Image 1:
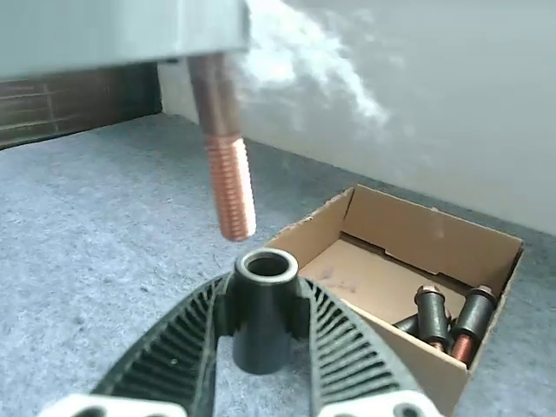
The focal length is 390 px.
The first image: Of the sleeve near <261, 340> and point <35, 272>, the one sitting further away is point <35, 272>.
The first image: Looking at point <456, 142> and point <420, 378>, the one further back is point <456, 142>.
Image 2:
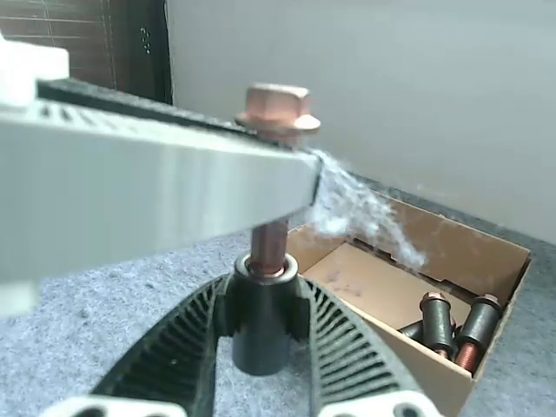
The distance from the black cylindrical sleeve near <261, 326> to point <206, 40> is 62.9 centimetres.
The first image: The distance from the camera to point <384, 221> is 36.1 centimetres.
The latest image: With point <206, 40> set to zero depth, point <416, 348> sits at -43.0 centimetres.
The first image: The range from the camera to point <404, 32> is 43.5 centimetres.
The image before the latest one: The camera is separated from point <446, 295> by 32.3 centimetres.
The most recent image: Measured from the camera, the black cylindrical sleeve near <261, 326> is 11.3 centimetres away.
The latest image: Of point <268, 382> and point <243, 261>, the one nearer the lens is point <243, 261>.
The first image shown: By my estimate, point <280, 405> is 23.5 centimetres from the camera.
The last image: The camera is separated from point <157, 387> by 7.8 centimetres.
